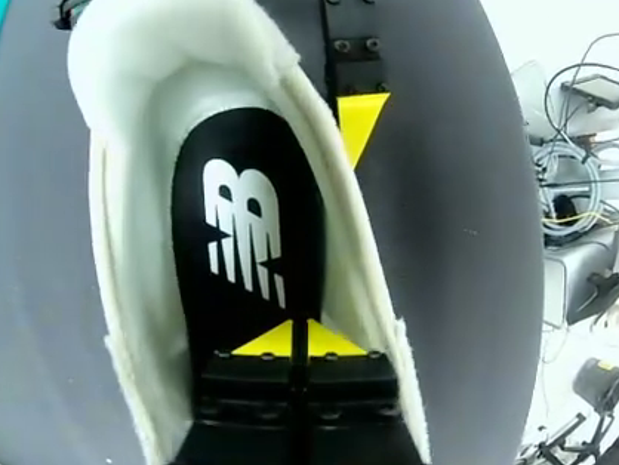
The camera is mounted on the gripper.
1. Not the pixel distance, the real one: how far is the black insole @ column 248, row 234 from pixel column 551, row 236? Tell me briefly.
It's about 100.4 centimeters.
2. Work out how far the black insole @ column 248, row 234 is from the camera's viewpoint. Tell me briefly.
Roughly 11.6 centimeters from the viewpoint.
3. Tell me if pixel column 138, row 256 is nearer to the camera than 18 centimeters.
Yes.
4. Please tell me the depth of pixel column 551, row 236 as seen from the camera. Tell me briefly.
It's about 75.5 centimeters away.
